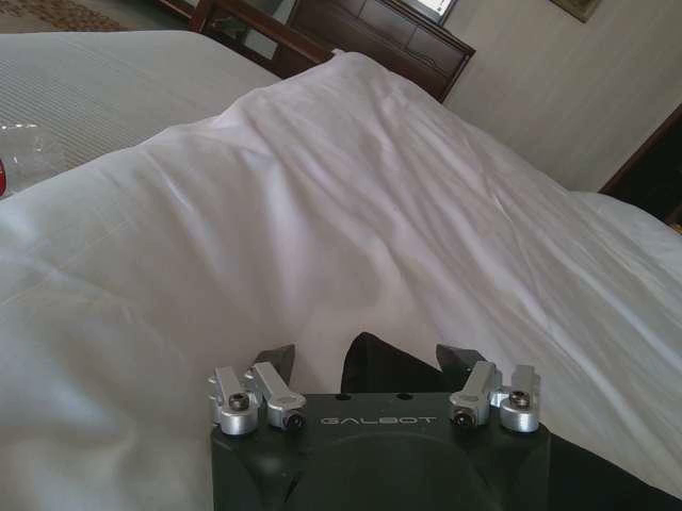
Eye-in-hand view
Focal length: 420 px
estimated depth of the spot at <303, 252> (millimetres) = 266
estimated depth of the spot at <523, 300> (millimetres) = 416
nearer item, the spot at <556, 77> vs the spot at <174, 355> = spot at <174, 355>
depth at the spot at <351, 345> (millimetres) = 225
